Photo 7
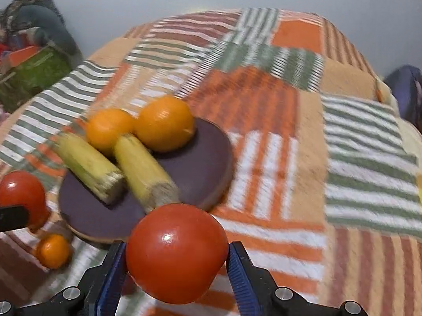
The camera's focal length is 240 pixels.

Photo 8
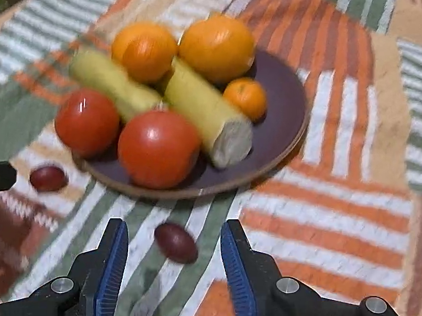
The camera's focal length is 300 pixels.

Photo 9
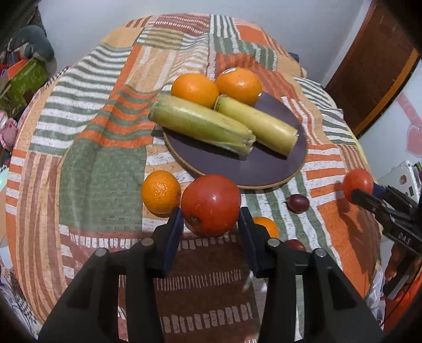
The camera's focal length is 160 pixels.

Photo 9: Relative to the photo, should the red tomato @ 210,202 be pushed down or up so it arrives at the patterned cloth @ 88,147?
up

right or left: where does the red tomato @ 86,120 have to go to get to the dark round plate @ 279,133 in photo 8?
right

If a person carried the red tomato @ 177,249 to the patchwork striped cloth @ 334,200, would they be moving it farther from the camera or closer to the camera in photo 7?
farther

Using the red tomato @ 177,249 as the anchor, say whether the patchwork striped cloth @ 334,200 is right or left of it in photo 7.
right

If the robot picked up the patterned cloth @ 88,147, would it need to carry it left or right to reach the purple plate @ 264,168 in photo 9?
right

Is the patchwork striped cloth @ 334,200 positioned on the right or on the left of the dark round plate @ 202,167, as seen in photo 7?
right

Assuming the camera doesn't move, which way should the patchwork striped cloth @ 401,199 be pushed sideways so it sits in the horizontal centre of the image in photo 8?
left

